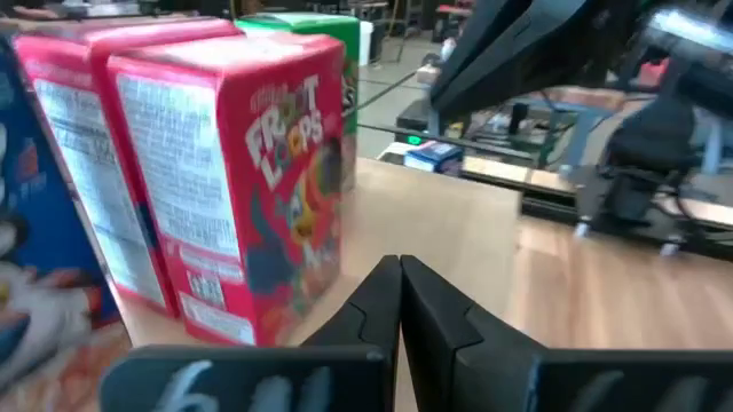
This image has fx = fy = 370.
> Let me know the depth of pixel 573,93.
1.394 m
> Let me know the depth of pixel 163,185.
0.121 m
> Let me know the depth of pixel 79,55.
0.114 m
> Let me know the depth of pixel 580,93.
1.380 m
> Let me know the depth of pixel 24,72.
0.104 m
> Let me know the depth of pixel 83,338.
0.133 m
